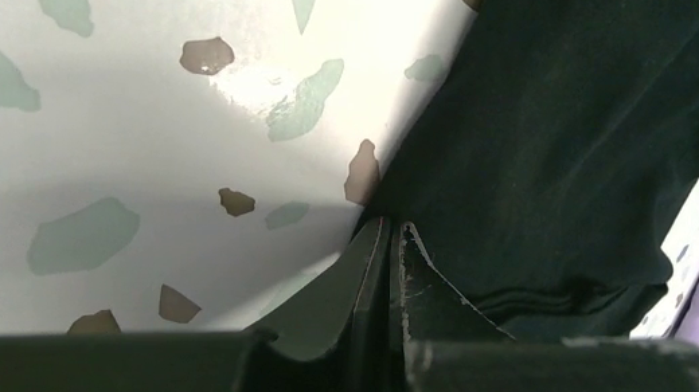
Sideways distance, fingertips to the black cloth at (616, 51)?

My estimate is 0.075 meters to the right.

